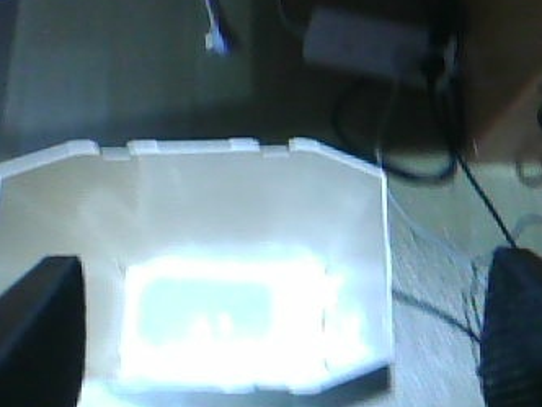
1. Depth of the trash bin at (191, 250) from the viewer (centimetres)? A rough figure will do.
96 cm.
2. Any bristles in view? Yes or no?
No.
